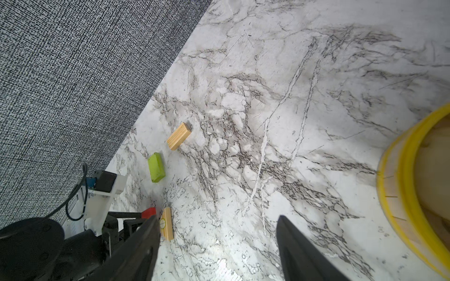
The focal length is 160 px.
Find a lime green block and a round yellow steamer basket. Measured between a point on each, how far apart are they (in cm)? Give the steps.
Lime green block: pixel (155, 162), depth ≈ 37.0 cm
Round yellow steamer basket: pixel (396, 188), depth ≈ 13.9 cm
Offset across the image ≈ 30.6 cm
Depth offset = 37.0 − 13.9 = 23.1 cm
Straight-line distance = √(offset across the image² + depth offset²) = √(30.6² + 23.1²) = 38.3 cm
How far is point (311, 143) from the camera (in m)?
0.231
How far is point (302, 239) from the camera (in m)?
0.072
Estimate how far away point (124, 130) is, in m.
0.555
